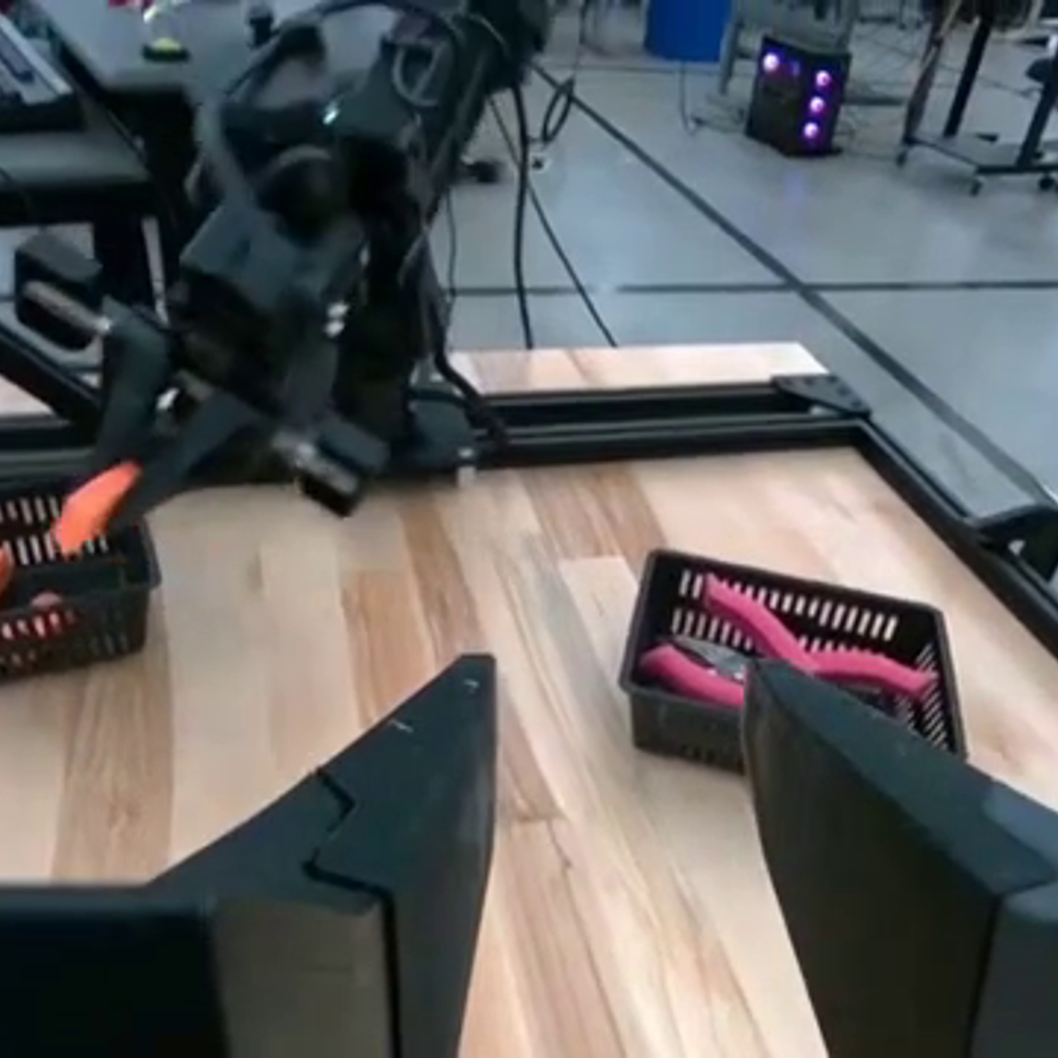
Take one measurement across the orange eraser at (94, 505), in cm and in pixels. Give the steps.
True span: about 4.5 cm
Endpoints: (56, 544), (135, 465)
Span in pixels = sqrt((135 - 56)^2 + (544 - 465)^2) = 112 px
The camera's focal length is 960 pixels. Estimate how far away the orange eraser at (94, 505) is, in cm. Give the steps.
Depth = focal length * true span / span in pixels = 960 * 4.5 / 112 = 38.6 cm
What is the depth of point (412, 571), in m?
0.57
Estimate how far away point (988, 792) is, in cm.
7.3
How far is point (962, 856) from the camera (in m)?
0.06
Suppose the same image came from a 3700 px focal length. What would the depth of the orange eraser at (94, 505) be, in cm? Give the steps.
Depth = focal length * true span / span in pixels = 3700 * 4.5 / 112 = 148.7 cm
